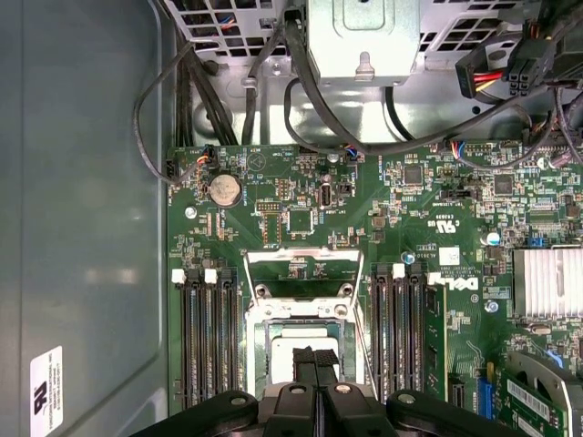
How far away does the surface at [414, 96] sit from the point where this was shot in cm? Approx. 25 cm
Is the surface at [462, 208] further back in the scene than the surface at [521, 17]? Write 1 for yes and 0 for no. 1
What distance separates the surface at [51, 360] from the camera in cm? Approx. 13 cm
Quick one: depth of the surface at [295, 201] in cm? Approx. 24 cm
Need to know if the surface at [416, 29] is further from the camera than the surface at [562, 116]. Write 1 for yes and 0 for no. 0
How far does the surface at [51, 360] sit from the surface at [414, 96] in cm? Approx. 25 cm
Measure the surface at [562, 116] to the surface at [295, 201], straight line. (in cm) Approx. 17 cm
